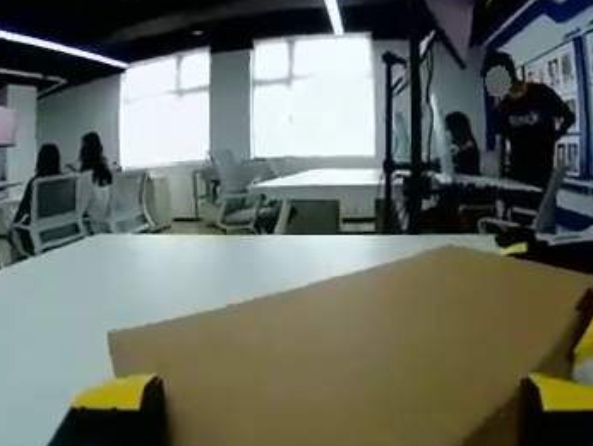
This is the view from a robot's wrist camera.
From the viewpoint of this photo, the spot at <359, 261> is 0.59 m away.
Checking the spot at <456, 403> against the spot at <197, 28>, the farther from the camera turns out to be the spot at <197, 28>.
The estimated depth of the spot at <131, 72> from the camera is 5.02 m.
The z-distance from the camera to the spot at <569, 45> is 2.03 m.
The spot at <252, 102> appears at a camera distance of 4.88 m.
